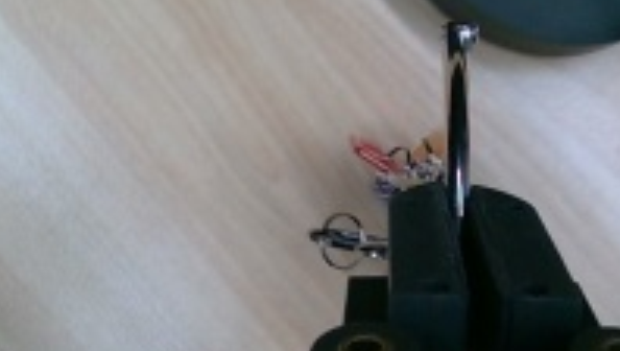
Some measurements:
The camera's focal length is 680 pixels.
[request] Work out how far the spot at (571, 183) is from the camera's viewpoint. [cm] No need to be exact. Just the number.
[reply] 29
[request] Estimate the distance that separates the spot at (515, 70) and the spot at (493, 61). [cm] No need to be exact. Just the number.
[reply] 1
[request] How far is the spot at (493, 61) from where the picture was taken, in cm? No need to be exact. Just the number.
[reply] 29
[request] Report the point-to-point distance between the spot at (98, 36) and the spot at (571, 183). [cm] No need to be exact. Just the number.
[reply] 21
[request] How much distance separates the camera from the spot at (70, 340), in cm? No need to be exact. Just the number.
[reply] 29
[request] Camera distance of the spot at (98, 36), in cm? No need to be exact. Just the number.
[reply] 29
